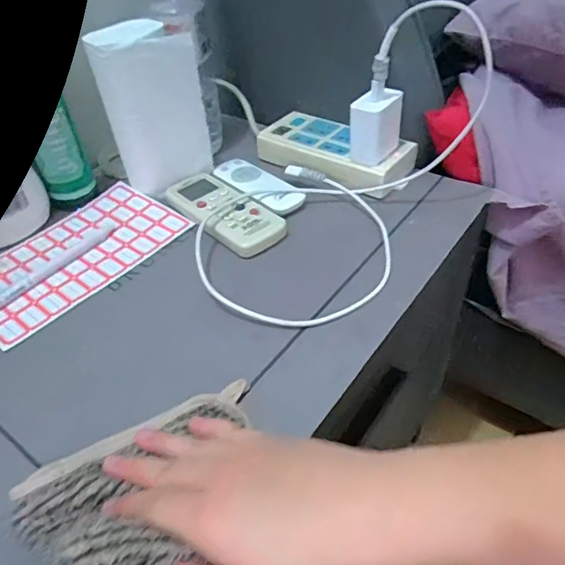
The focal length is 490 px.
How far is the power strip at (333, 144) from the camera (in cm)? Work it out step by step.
Endpoints: (259, 132), (410, 172)
Actual size ≈ 17.1 cm
Size in pixels = √((410 − 259)² + (172 − 132)²) = 156 px
Depth = focal length × actual size ÷ size in pixels = 490 × 17.1 ÷ 156 = 53.7 cm
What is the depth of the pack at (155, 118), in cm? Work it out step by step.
Endpoints: (129, 20), (182, 180)
Actual size ≈ 16.5 cm
Size in pixels = √((182 − 129)² + (180 − 20)²) = 169 px
Depth = focal length × actual size ÷ size in pixels = 490 × 16.5 ÷ 169 = 47.8 cm
